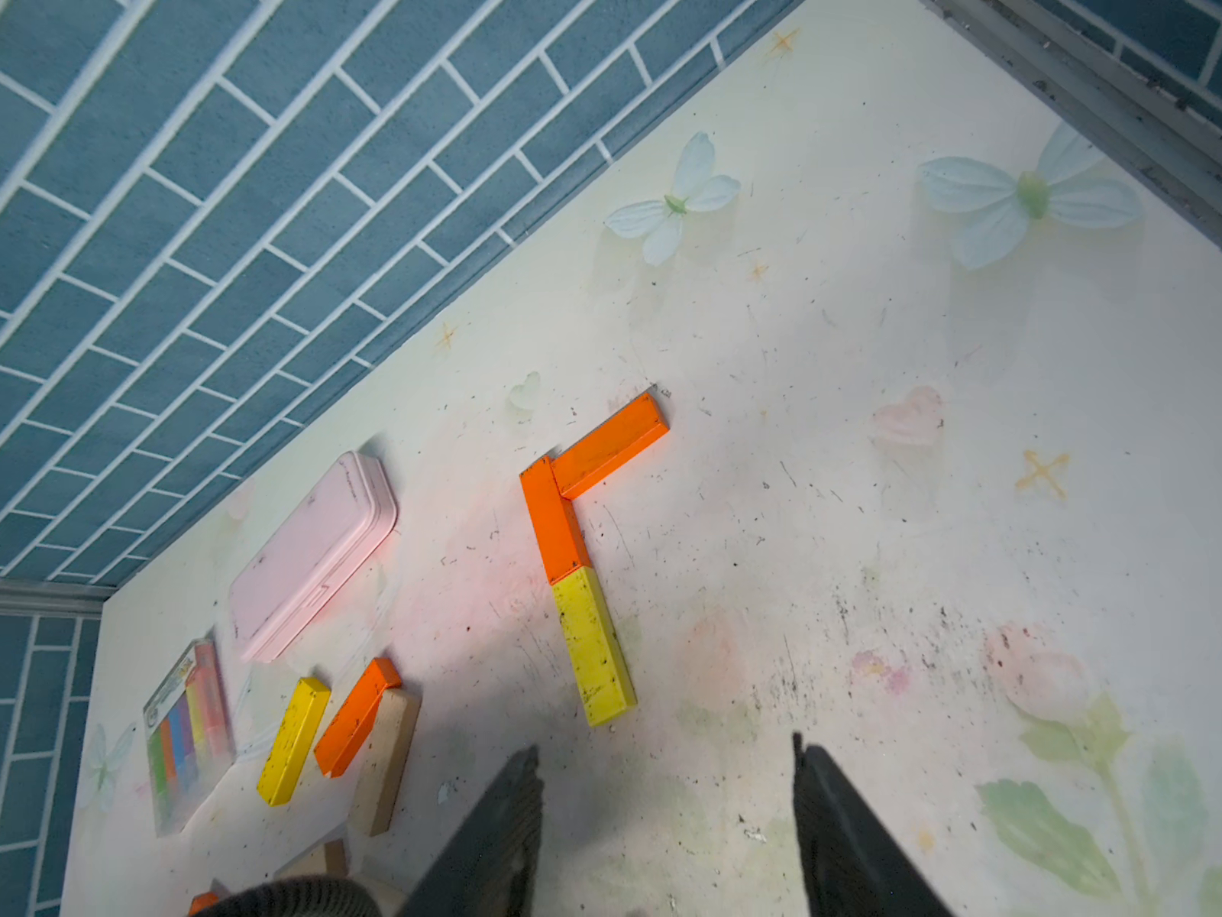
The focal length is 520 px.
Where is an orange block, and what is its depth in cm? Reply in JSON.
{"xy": [349, 730], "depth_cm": 41.3}
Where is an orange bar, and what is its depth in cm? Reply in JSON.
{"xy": [634, 428], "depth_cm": 36.1}
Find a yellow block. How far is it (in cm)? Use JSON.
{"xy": [603, 679], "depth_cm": 31.8}
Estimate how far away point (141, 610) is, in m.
0.667
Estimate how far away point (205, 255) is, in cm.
44.2
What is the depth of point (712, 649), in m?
0.307
